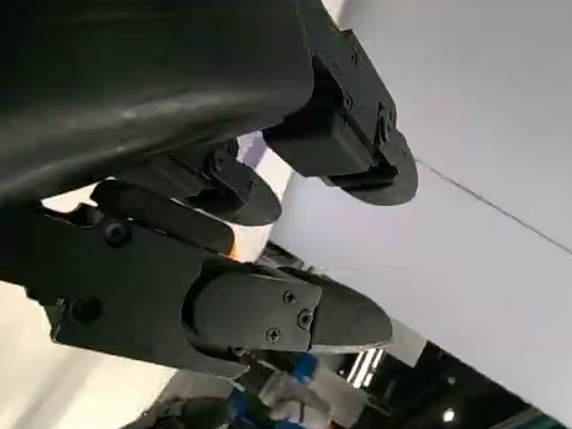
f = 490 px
Query: Estimate depth: point x=570, y=174. I need it in millimetres.
Result: 592 mm
Query: Determine the distance from point x=428, y=186 to point x=570, y=174. I need it in millimetres.
Result: 192 mm
Query: what depth is point x=563, y=395 at
I need it in millimetres.
Result: 800 mm
Query: Can you tell me which is farther away, point x=541, y=0 or point x=428, y=186?
Result: Point x=428, y=186
Query: Estimate the extra distance from the camera to point x=414, y=232 compared with point x=417, y=17. I need it in millimetres.
Result: 187 mm
Query: What's the depth of point x=404, y=404 in this frame, in millimetres?
Result: 3614 mm
